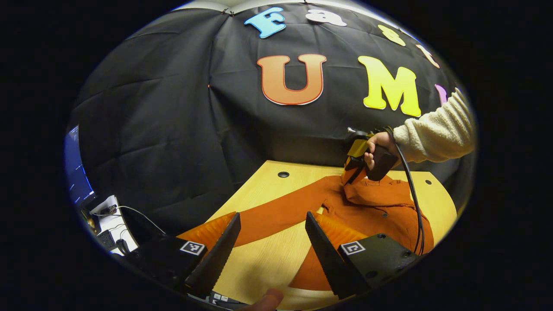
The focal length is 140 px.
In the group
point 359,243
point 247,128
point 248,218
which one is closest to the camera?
point 359,243

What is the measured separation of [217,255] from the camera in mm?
68

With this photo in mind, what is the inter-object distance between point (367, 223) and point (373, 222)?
0.078 ft

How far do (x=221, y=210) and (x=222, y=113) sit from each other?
0.517 metres

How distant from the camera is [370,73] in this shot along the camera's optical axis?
1.197 feet

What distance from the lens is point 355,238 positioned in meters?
0.080

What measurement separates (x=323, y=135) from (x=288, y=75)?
337 millimetres

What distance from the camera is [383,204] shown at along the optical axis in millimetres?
336

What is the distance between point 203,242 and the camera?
7.8 cm

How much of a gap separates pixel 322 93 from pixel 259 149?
1.485ft

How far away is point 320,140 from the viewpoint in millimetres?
594

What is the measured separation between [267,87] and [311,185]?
511 mm

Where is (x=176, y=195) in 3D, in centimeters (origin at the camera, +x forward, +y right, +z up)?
(57.1, -52.3, -21.5)

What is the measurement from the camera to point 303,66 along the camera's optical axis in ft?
1.502

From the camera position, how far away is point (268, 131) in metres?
0.648

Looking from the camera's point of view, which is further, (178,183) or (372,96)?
(178,183)

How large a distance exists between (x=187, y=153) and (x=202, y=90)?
36.8cm

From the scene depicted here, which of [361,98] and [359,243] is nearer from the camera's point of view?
[359,243]

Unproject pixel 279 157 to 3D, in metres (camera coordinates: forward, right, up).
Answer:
(0.738, 0.021, 0.013)

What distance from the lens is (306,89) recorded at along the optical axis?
0.501 metres

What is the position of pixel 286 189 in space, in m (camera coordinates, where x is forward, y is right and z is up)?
(0.505, 0.040, -0.131)

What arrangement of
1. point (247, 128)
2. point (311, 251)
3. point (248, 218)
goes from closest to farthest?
point (311, 251) < point (248, 218) < point (247, 128)

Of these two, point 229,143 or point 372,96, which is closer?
point 372,96
